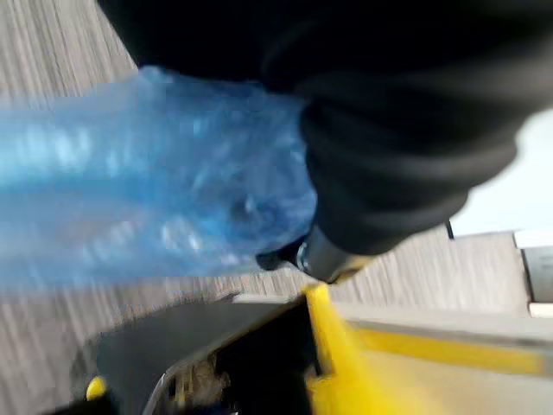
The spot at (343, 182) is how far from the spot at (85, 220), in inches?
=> Somewhere around 6.0 inches.
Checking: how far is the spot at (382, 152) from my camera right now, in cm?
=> 6.0 centimeters.
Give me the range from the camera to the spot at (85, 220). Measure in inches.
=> Approximately 6.0 inches.
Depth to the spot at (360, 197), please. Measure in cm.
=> Maybe 7.0 centimeters.
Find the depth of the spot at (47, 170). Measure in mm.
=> About 137 millimeters from the camera.
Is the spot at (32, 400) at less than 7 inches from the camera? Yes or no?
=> No.
